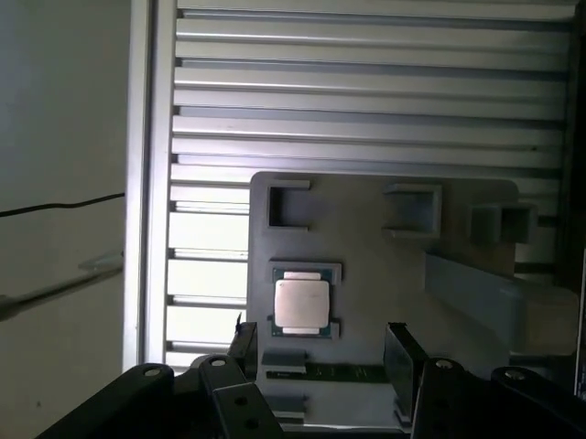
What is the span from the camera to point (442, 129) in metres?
0.295

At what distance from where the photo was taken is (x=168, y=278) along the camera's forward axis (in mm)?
305

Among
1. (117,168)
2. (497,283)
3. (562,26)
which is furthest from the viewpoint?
(117,168)

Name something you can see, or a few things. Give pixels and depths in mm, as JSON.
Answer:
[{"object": "cpu", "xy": [302, 303], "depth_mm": 280}]

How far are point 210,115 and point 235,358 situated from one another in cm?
23.1

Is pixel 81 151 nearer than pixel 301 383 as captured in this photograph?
No

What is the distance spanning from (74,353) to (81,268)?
0.280 meters

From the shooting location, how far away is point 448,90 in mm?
294

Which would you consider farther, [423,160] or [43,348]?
[43,348]

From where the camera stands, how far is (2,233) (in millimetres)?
1158

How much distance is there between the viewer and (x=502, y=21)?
0.952 feet

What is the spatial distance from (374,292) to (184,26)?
0.269 m

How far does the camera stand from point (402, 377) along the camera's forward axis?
0.122m

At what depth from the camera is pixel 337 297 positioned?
29.4 centimetres

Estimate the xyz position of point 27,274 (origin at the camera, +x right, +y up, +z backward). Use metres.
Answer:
(-0.862, -0.165, -1.160)

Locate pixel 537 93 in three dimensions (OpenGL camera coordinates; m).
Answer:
(0.199, 0.106, -0.292)

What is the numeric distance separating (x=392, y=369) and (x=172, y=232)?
22.2 centimetres

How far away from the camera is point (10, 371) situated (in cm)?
117.3
